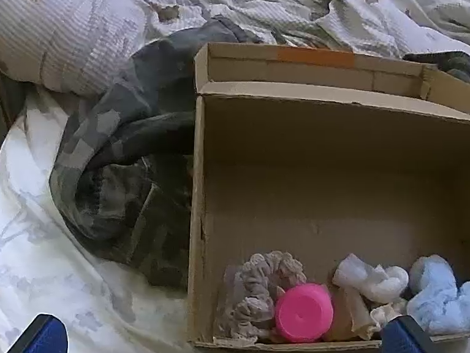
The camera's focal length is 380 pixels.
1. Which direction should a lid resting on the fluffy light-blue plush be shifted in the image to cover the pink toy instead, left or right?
left
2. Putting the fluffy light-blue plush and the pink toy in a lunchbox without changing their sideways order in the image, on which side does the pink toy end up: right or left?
left
